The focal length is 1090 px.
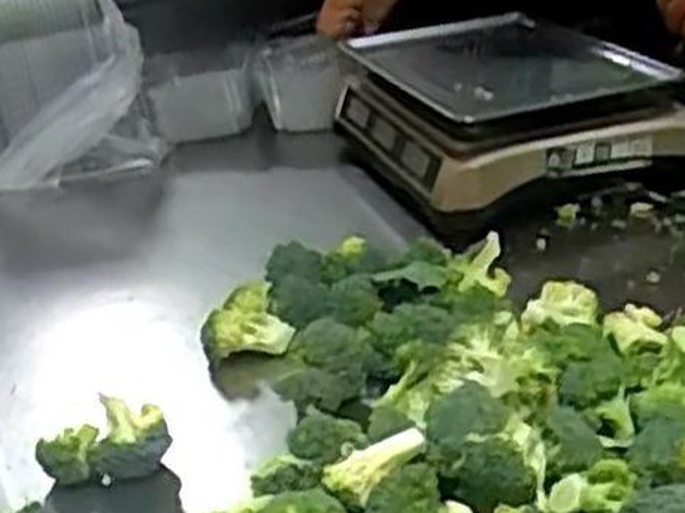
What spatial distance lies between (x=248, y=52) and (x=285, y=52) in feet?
0.148

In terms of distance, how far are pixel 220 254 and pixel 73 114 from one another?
222mm

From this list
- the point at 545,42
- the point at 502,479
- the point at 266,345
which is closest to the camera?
the point at 502,479

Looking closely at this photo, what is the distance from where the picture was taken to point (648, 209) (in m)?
0.998

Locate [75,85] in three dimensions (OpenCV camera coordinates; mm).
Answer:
(-286, -182, 1186)

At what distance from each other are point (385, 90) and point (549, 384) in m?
0.493

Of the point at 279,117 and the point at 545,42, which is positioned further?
the point at 279,117

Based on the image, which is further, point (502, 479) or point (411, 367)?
point (411, 367)

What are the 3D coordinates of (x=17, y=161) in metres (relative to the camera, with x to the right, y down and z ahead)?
(-0.343, -0.099, 1.165)

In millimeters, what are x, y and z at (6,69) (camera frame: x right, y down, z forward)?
(-349, -194, 1156)

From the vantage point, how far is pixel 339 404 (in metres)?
0.737

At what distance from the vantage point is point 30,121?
117.4 centimetres

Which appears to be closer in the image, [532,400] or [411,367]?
[532,400]

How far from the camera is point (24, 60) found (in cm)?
114.2

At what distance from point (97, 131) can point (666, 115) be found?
61.2 cm

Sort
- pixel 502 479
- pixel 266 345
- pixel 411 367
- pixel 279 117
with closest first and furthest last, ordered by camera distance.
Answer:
pixel 502 479 < pixel 411 367 < pixel 266 345 < pixel 279 117

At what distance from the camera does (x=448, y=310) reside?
787mm

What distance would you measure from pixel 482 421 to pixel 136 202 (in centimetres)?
71.8

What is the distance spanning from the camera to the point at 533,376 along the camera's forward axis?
2.161ft

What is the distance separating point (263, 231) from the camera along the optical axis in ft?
3.618

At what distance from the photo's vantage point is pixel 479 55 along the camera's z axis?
1.164 metres

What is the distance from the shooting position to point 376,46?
3.794 feet

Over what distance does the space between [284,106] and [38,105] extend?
0.939ft
